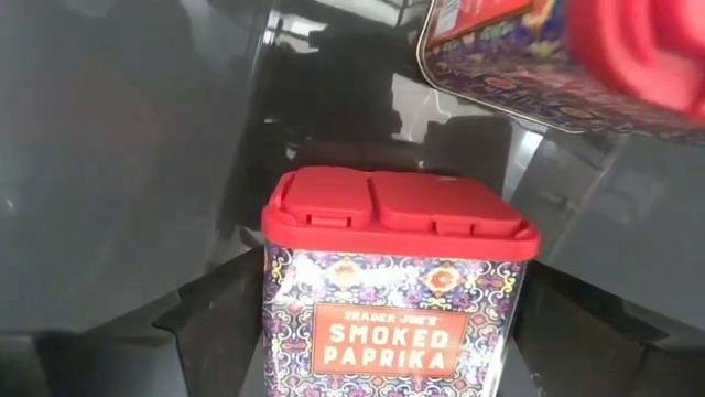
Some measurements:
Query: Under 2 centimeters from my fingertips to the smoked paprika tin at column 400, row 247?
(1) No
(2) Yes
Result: 1
